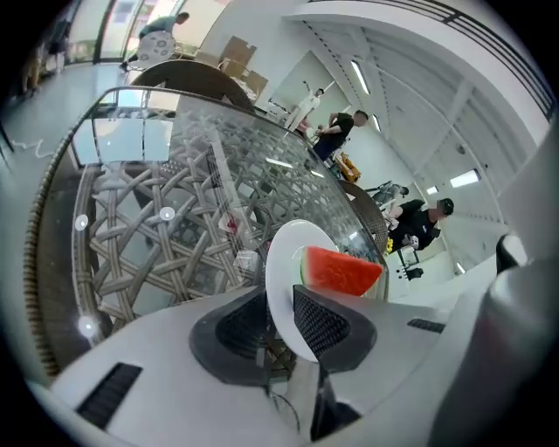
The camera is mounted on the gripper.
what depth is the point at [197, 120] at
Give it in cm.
Roughly 16.0 cm.

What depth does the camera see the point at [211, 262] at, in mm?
Approximately 94 mm.

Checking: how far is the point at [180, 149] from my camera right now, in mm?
120 mm from the camera.

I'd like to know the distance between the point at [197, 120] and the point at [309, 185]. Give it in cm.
24.5 cm

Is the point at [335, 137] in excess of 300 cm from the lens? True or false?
false

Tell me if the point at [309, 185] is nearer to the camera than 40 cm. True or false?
true

